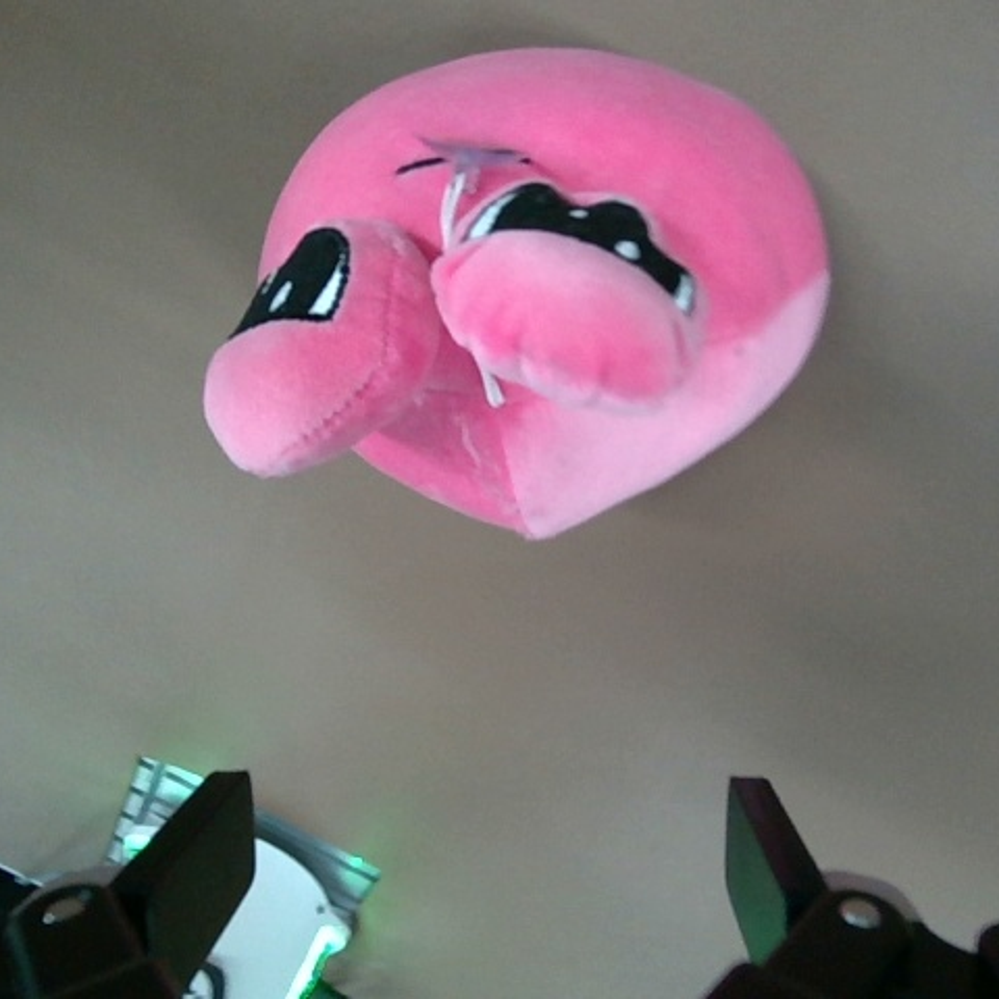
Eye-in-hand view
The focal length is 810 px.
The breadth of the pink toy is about 0.170 meters.
